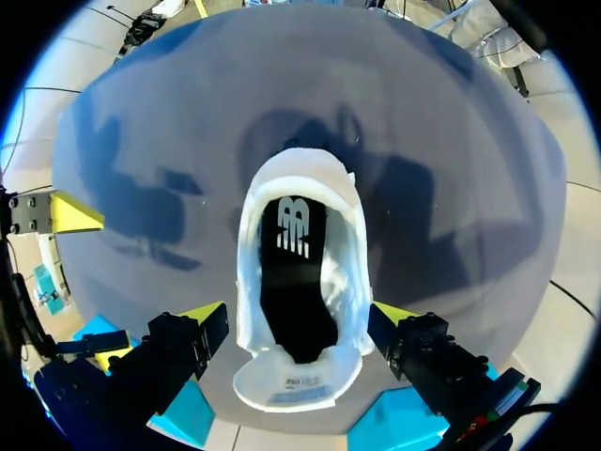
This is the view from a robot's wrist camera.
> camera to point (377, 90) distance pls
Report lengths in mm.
It's about 167 mm away.
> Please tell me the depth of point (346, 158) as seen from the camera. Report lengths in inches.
I'd say 7.4 in.
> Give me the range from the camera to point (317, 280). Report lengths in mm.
175 mm, roughly.
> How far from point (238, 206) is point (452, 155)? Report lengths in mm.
262 mm or so.
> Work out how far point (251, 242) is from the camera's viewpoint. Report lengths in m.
About 0.133 m from the camera.
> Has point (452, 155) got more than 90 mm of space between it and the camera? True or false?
True.
